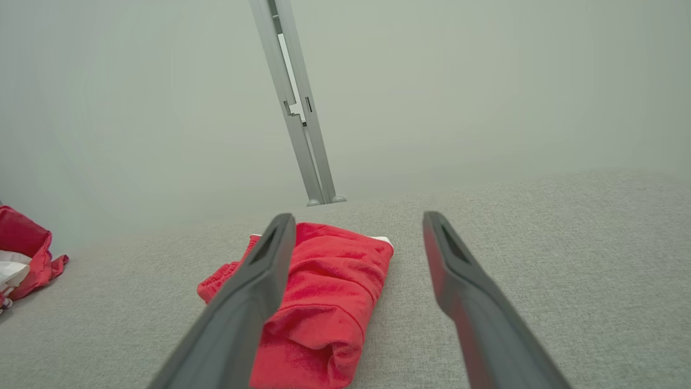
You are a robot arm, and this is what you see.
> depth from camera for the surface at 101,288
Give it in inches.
16.1 in
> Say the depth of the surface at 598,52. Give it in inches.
25.5 in
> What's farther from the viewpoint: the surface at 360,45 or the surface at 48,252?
the surface at 360,45
